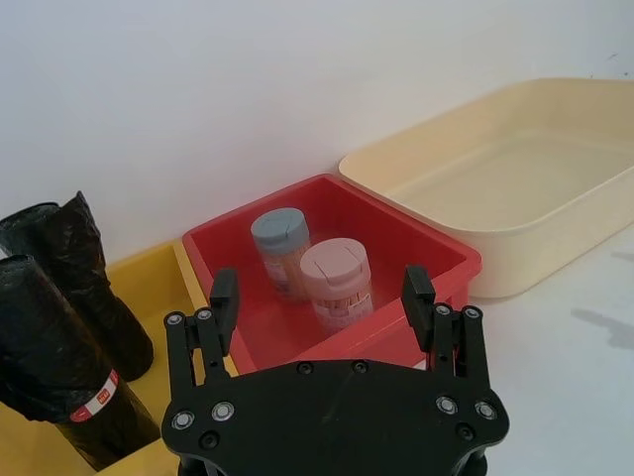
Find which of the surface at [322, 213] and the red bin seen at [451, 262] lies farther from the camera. My answer is the surface at [322, 213].
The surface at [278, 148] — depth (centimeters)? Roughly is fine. I'd estimate 44 centimeters.
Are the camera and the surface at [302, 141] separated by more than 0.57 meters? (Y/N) N
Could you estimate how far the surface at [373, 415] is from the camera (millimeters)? Roughly 102 millimeters from the viewpoint.
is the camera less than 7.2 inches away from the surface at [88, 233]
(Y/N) N
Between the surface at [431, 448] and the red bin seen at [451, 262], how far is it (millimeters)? Best guess: 188 millimeters.
